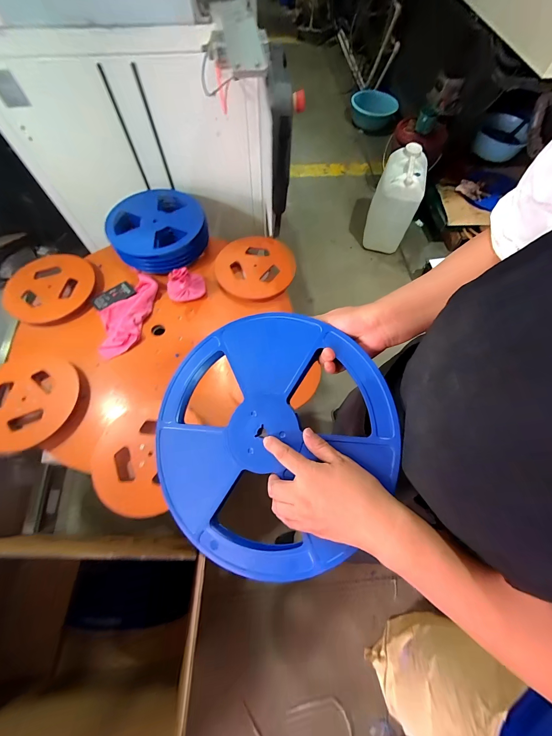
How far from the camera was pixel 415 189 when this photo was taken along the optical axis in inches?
50.93

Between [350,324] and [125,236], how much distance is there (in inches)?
34.63

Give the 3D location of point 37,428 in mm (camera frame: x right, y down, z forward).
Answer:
(-611, 156, 726)

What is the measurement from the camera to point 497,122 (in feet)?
5.127

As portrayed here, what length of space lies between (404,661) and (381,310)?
108.9 centimetres

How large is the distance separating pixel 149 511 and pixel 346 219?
6.342 ft

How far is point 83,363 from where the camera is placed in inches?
32.08

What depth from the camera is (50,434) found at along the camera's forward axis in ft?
2.378

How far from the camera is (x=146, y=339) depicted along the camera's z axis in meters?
0.869

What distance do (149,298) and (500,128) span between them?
2.124m

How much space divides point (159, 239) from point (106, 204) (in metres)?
0.428

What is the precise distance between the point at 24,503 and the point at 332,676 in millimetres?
1238

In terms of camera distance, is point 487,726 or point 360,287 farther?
point 360,287

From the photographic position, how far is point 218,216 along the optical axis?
1200 mm

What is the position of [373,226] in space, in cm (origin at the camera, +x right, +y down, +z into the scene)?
(54.4, -78.7, 157.2)

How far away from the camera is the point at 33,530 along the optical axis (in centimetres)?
103.0

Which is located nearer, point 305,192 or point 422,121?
point 422,121

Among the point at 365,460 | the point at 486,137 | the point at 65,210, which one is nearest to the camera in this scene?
the point at 365,460

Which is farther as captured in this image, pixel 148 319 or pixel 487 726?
pixel 148 319

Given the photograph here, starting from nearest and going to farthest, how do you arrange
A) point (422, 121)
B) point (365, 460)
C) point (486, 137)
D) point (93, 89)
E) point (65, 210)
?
1. point (365, 460)
2. point (93, 89)
3. point (65, 210)
4. point (422, 121)
5. point (486, 137)

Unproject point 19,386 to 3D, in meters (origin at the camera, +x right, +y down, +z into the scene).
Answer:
(-0.690, 0.051, 0.761)

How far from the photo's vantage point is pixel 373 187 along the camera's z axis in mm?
1835

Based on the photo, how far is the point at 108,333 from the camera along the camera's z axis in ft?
2.761
